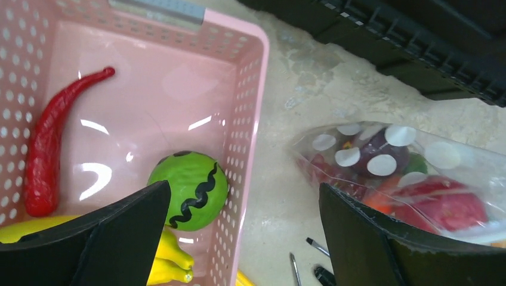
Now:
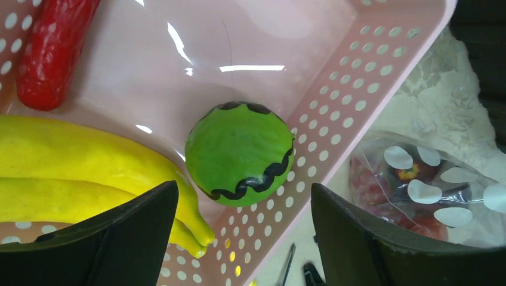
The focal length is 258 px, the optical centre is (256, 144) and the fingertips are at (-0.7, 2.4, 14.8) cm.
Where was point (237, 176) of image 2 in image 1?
[178, 202]
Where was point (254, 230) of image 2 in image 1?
[226, 244]
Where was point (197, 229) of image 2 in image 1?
[178, 258]
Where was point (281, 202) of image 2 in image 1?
[232, 212]
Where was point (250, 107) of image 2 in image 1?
[176, 154]
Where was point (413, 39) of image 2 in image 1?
[257, 65]
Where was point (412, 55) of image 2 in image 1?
[259, 76]
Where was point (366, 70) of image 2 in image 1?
[246, 96]
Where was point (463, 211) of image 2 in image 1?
[384, 157]
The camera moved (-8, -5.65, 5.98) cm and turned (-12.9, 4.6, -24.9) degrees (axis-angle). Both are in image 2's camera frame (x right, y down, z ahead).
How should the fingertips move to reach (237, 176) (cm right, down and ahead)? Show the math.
Same point in image 1: (178, 202)
Lens distortion: small
Without the rotation = (178, 202) rotated by (12.9, -4.6, 24.9) degrees = (151, 102)
Shift in x = 151 - 237 = -86 px
Pixels from centre = 151 - 256 = -105 px
Depth = (focal length * move right - pixels from centre * move ahead) / shift = (258 * (-8) - (-105) * 5.98) / (-86) = (-2064 - (-627.9)) / (-86) = -1436.1 / (-86) = 16.7 cm
Right of the camera = (x - centre x) * depth / focal length = (237 - 256) * 16.7 / 258 = -1.2 cm
Down from the camera = (y - centre y) * depth / focal length = (176 - 144) * 16.7 / 258 = 2.1 cm
Offset = (right, down, depth) - fingertips = (-1.2, 2.1, 16.7) - (-0.7, 2.4, 14.8) = (-0.5, -0.3, 1.9) cm
Between the fingers? maybe
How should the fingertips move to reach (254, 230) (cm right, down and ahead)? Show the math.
Same point in image 1: (226, 244)
Lens distortion: small
Without the rotation = (226, 244) rotated by (12.9, -4.6, 24.9) degrees = (181, 159)
Shift in x = 181 - 254 = -73 px
Pixels from centre = 181 - 256 = -75 px
Depth = (focal length * move right - pixels from centre * move ahead) / shift = (258 * (-8) - (-75) * 5.98) / (-73) = (-2064 - (-448.5)) / (-73) = -1615.5 / (-73) = 22.1 cm
Right of the camera = (x - centre x) * depth / focal length = (254 - 256) * 22.1 / 258 = -0.2 cm
Down from the camera = (y - centre y) * depth / focal length = (230 - 144) * 22.1 / 258 = 7.4 cm
Offset = (right, down, depth) - fingertips = (-0.2, 7.4, 22.1) - (-0.7, 2.4, 14.8) = (0.5, 5.0, 7.3) cm
Between the fingers? no
